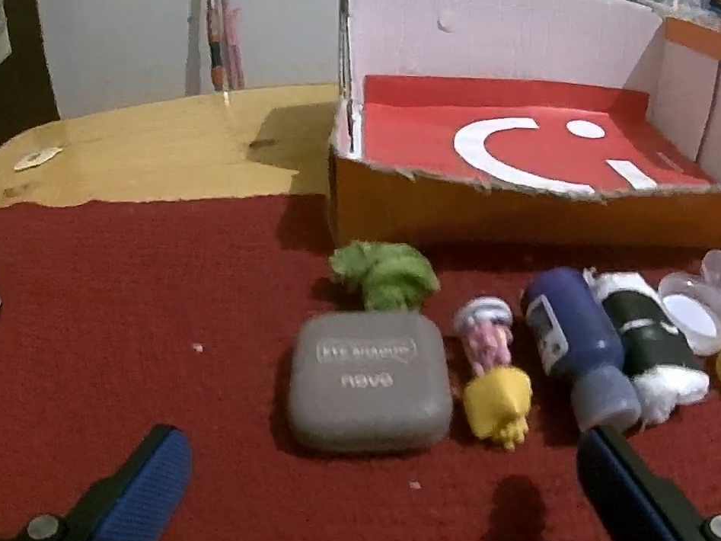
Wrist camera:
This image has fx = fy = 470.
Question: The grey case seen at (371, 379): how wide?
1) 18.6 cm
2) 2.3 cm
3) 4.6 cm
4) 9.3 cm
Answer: 3

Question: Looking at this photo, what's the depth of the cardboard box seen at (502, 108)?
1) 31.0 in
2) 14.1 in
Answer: 2

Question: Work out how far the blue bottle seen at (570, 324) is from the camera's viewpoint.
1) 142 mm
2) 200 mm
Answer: 1

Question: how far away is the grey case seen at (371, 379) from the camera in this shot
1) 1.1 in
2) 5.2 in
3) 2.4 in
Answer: 2

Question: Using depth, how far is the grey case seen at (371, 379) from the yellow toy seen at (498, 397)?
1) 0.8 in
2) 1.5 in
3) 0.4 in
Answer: 2

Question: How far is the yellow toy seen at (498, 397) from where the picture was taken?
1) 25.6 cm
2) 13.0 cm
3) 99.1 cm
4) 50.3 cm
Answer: 2

